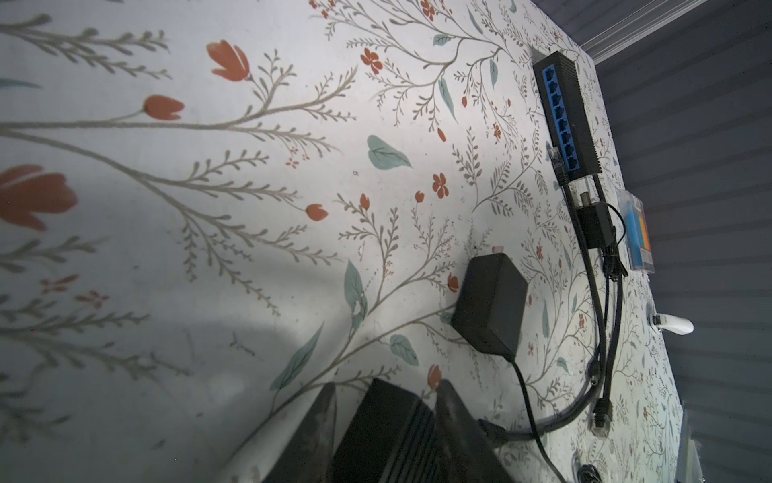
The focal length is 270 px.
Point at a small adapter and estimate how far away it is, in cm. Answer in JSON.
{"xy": [494, 289], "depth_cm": 15.8}
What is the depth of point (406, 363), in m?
0.140
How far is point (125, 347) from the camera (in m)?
0.078
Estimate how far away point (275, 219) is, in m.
0.110
